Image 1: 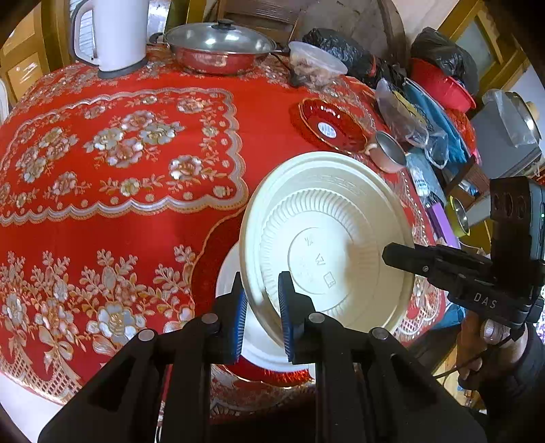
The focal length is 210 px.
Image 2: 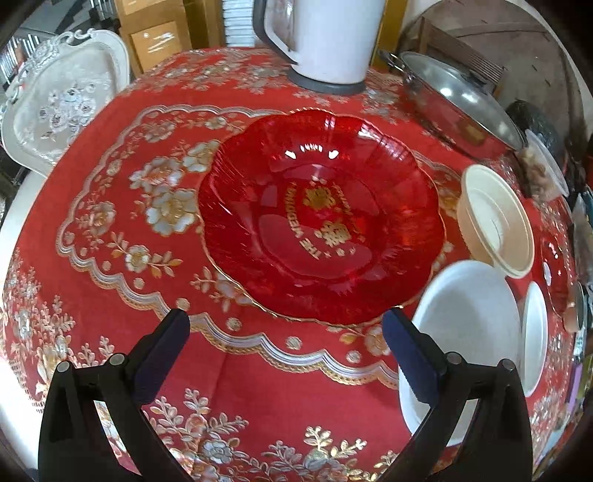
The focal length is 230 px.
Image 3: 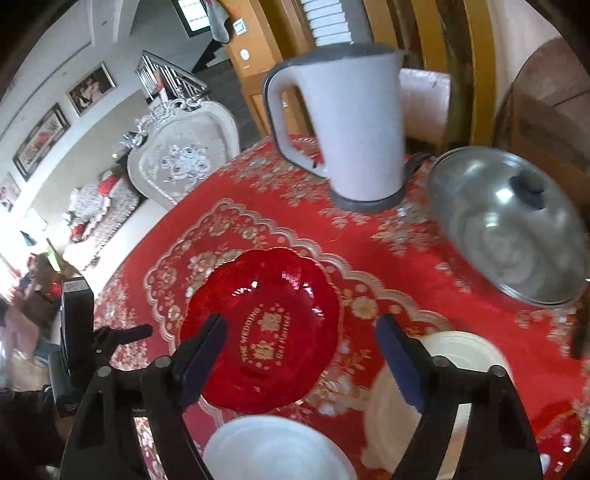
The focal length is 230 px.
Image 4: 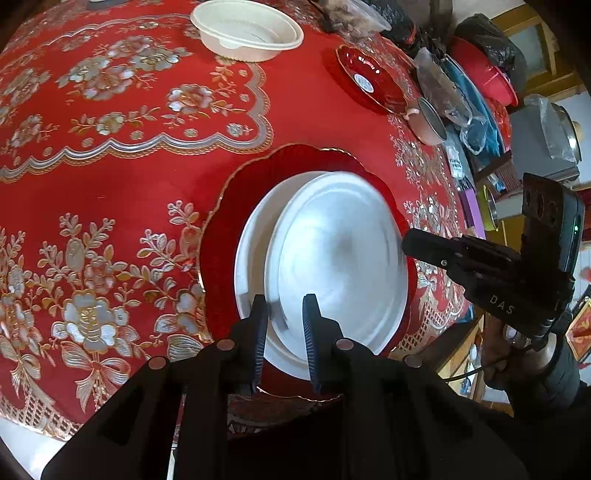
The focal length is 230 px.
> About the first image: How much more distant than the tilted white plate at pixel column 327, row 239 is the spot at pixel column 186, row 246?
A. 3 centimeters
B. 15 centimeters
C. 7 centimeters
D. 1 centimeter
C
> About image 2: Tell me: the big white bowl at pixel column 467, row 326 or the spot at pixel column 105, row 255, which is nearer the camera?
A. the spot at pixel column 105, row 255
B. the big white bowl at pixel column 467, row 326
B
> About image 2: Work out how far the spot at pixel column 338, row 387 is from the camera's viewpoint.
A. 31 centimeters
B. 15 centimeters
B
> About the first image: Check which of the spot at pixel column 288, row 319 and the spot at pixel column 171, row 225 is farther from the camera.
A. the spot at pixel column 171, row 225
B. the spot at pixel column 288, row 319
A
